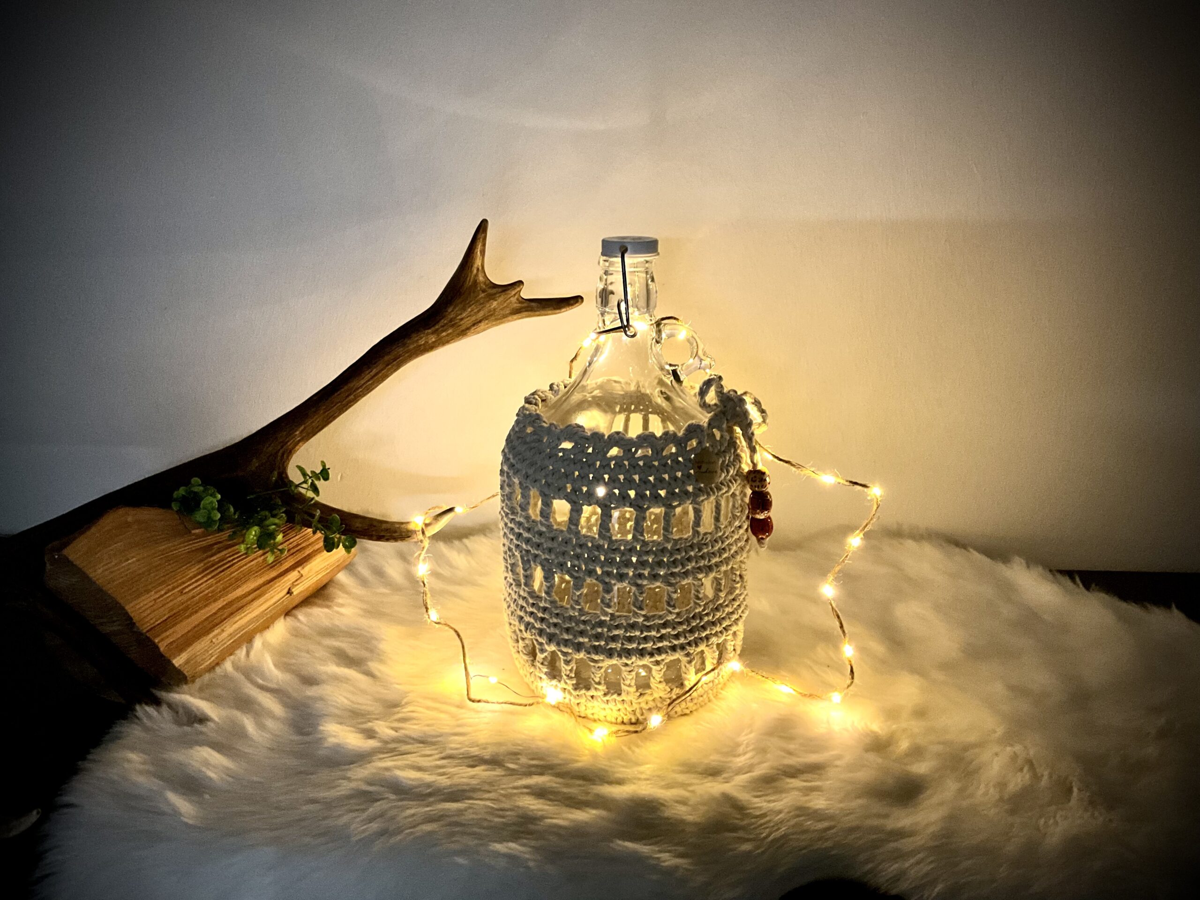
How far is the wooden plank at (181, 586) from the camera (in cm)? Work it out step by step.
Edge pixels: (45, 558), (353, 556)
True size ≈ 28.1 cm
Size in the image = √((353 - 45)² + (558 - 556)²) = 308 px
Focal length ≈ 1000 px
Depth = focal length · true size / size in the image = 1000 · 28.1 / 308 = 91.2 cm
